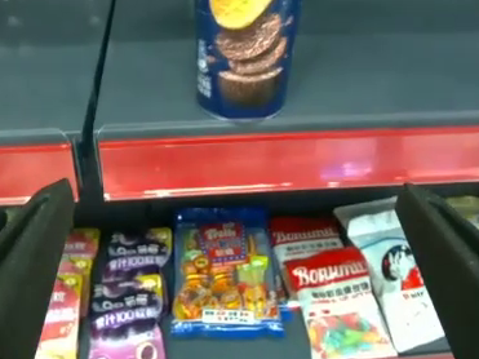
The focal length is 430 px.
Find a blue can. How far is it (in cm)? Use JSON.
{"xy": [248, 5], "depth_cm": 24.0}
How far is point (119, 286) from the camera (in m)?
0.67
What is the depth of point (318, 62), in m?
0.35
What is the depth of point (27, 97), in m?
0.32
